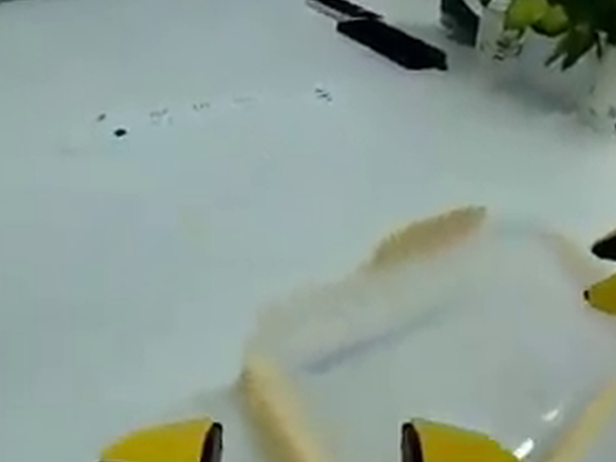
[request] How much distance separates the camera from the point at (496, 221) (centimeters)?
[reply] 34.1
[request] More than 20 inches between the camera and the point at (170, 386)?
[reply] No
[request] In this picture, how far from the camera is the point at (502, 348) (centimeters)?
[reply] 25.0
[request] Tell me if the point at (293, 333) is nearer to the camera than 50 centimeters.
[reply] Yes
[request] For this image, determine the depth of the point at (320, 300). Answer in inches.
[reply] 10.3
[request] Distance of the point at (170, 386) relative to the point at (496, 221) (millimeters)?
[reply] 262
